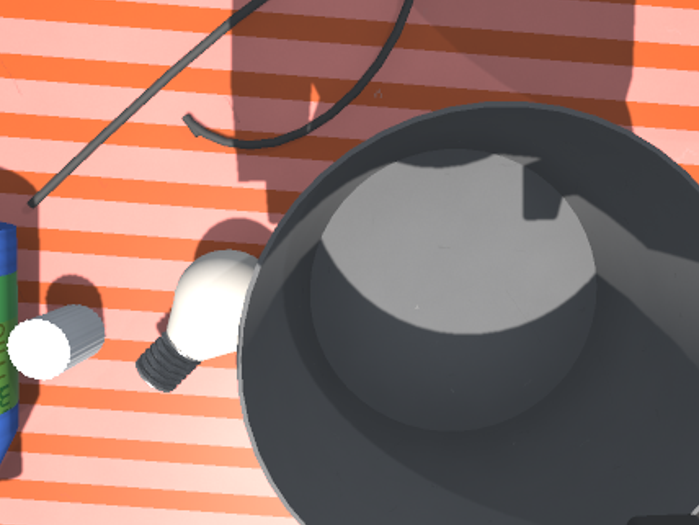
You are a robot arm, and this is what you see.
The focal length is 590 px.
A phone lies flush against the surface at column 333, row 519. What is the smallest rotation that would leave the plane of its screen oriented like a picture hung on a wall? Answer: 0°
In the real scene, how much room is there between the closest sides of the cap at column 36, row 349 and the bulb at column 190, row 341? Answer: 0.8 inches
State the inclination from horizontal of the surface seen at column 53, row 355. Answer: 0°
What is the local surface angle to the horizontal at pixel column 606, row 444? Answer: 89°
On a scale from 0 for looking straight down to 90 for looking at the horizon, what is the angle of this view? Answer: 8°
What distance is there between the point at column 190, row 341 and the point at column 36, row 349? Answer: 2.1 inches
